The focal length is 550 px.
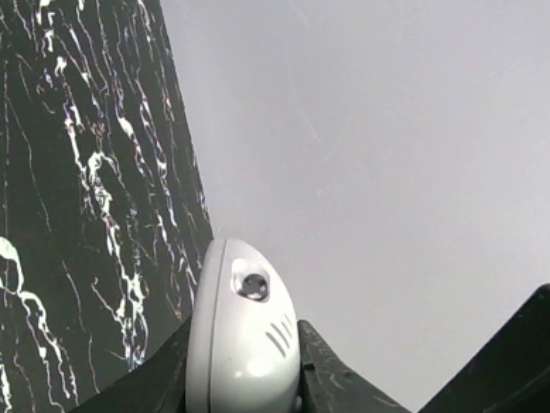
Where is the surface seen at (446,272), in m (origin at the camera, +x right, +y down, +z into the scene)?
(0.226, 0.088, 0.733)

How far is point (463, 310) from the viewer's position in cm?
73.8

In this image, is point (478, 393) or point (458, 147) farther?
point (458, 147)

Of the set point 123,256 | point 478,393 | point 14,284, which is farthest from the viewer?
point 123,256

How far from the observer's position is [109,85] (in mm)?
498

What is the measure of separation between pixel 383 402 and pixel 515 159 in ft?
2.218

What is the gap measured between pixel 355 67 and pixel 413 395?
455mm

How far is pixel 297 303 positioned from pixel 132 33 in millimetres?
412

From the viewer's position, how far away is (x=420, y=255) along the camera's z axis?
73.4cm

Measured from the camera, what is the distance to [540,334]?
16.7 centimetres

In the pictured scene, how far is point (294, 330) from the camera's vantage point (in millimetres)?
101

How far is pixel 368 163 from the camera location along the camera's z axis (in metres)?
0.723

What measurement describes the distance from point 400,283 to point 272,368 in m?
0.682

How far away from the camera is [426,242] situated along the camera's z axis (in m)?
0.730

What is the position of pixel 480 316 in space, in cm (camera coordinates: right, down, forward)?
(27.4, 14.7, 73.6)

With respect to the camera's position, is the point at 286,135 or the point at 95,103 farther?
the point at 286,135

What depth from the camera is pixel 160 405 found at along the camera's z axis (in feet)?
0.271

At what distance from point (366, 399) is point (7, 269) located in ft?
0.960

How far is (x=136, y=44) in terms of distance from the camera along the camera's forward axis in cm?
57.7

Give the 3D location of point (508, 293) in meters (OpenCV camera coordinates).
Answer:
(0.306, 0.115, 0.724)

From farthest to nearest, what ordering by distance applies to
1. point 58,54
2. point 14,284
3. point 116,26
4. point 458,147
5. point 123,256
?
point 458,147 > point 116,26 > point 123,256 > point 58,54 > point 14,284

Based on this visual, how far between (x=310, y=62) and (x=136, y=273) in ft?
1.210

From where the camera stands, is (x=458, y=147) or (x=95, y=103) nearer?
(x=95, y=103)
